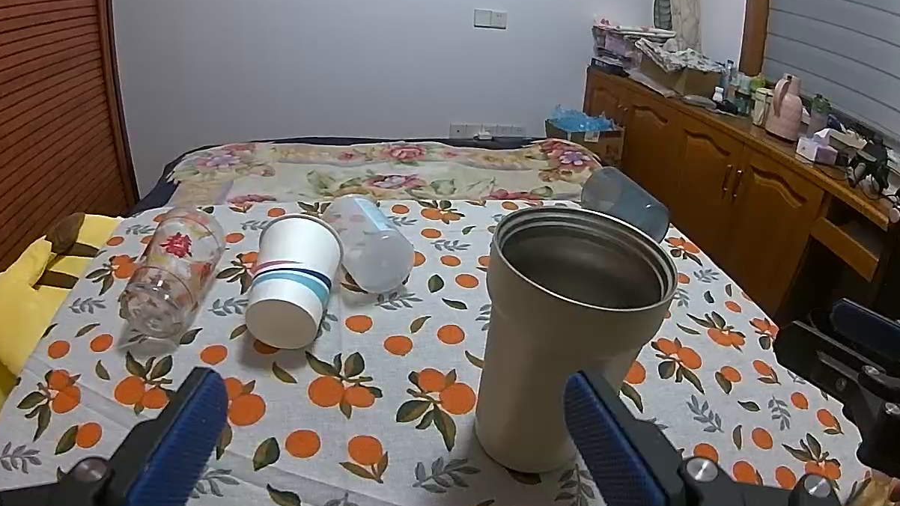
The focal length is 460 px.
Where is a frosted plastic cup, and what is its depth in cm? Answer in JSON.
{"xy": [371, 247], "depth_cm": 36.3}
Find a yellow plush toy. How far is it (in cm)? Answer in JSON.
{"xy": [4, 312], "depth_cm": 40.2}
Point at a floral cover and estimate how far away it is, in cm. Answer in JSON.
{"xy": [387, 177], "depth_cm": 129.5}
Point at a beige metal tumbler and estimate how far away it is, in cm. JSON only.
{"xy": [559, 340], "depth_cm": 17.5}
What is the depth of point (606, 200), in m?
0.475
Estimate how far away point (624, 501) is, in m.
0.072
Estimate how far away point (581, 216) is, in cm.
23.1
